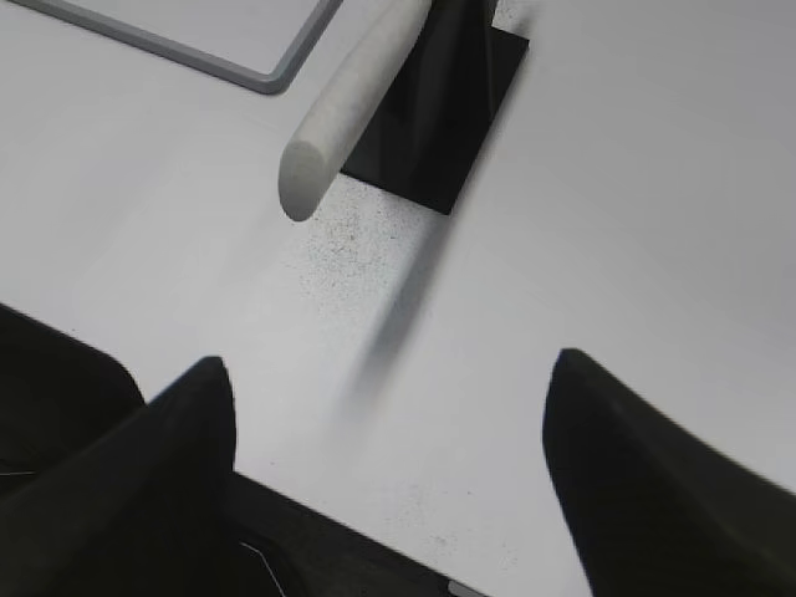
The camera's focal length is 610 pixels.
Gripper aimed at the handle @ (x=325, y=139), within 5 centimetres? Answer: yes
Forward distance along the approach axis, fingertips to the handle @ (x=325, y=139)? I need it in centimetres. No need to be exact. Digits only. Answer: 12
